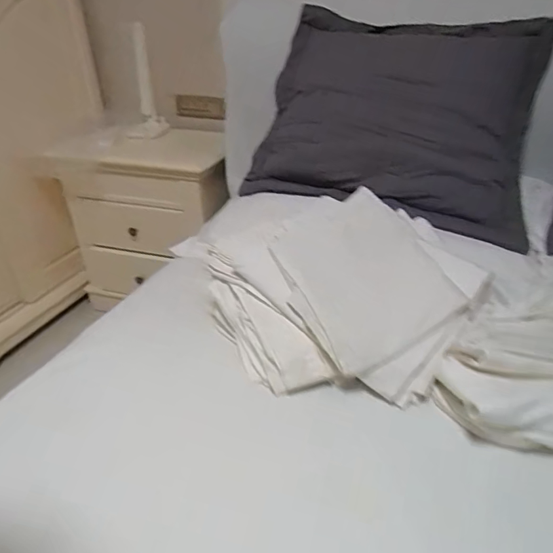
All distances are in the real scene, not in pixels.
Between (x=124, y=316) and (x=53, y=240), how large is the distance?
0.995m

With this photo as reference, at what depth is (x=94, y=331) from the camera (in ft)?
2.784

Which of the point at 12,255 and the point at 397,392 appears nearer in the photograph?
the point at 397,392

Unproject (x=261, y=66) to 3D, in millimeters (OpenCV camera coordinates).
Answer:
(-46, -671, 1509)

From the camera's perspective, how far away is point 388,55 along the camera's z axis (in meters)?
1.030

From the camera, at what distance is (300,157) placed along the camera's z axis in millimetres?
1088

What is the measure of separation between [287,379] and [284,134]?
677 mm

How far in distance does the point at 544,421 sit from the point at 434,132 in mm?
645

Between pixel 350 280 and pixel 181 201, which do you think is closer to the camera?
pixel 350 280

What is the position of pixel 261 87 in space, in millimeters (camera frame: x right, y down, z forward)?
(-47, -619, 1543)

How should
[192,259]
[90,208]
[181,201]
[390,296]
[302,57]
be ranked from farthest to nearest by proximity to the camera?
1. [90,208]
2. [181,201]
3. [302,57]
4. [192,259]
5. [390,296]

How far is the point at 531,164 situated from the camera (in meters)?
1.113

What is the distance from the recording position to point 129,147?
1565 millimetres

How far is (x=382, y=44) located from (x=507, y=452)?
2.944 ft

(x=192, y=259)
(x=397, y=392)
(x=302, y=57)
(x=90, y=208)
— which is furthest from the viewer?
(x=90, y=208)

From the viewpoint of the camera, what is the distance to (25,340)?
69.37 inches

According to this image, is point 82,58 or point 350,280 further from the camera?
point 82,58

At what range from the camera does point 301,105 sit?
110.6cm

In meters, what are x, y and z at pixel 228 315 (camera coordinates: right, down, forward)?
(-0.078, 0.066, 0.783)

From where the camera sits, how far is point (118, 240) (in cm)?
168.3

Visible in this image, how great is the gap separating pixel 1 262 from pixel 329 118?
123.4 cm

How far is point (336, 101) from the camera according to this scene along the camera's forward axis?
106.3 centimetres

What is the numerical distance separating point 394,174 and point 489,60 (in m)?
0.325
